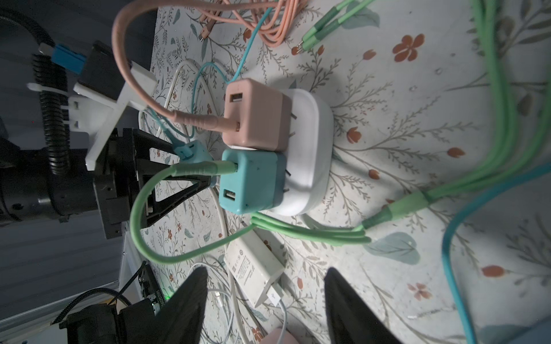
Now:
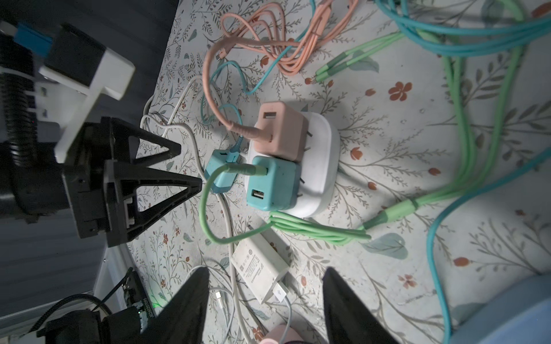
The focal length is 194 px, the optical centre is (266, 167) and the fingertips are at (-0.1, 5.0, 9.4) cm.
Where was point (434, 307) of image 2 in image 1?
[454, 325]
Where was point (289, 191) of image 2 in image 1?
[270, 187]
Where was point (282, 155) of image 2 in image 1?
[255, 146]
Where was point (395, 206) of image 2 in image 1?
[402, 200]
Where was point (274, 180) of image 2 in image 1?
[246, 177]
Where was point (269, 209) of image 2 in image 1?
[243, 212]
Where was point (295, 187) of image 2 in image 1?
[279, 182]
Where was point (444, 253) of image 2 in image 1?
[469, 260]
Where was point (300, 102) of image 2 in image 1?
[288, 78]
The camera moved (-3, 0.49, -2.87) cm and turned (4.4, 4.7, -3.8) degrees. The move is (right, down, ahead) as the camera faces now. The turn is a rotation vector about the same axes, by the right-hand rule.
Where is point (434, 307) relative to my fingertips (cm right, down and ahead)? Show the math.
In image 1: (454, 325)
Lens distortion: small
Without the rotation = (454, 325) rotated by (-4.4, -4.7, 3.8) degrees = (426, 350)
Disparity in y = 350 - 307 = 43 px
Pixels from centre = 350 - 167 = 183 px
Depth = (focal length * move down - pixels from centre * move ahead) / disparity = (194 * 0.49 - 183 * (-2.87)) / 43 = (95.06 - (-525.21)) / 43 = 620.27 / 43 = 14.4 cm
Right of the camera: about 12.6 cm
Down from the camera: about 9.8 cm
From the fingertips = (right, down, depth) - fingertips = (12.6, 9.8, 14.4) - (-0.1, 5.0, 9.4) = (12.7, 4.8, 5.0) cm
Between the fingers? no
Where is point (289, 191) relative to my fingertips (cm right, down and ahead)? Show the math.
In image 1: (270, 187)
Lens distortion: small
Without the rotation = (270, 187) rotated by (-4.4, -4.7, 3.8) degrees = (252, 202)
Disparity in x = 252 - 289 = -37 px
Pixels from centre = 252 - 266 = -14 px
Depth = (focal length * move right - pixels from centre * move ahead) / disparity = (194 * (-3) - (-14) * (-2.87)) / (-37) = (-582 - 40.18) / (-37) = -622.18 / (-37) = 16.8 cm
Right of the camera = (x - centre x) * depth / focal length = (289 - 266) * 16.8 / 194 = 2.0 cm
Down from the camera = (y - centre y) * depth / focal length = (191 - 167) * 16.8 / 194 = 2.1 cm
From the fingertips = (right, down, depth) - fingertips = (2.0, 2.1, 16.8) - (-0.1, 5.0, 9.4) = (2.1, -2.9, 7.4) cm
Between the fingers? no
